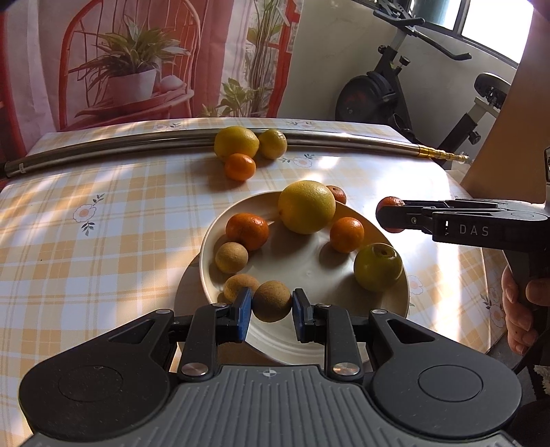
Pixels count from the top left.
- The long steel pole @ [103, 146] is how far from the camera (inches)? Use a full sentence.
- The range from the camera to the long steel pole @ [103, 146] is 12.3 inches.
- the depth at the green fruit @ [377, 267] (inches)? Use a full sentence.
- The green fruit @ [377, 267] is at a depth of 8.5 inches.
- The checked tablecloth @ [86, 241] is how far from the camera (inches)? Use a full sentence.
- The camera sees the checked tablecloth @ [86, 241] at a depth of 8.7 inches.
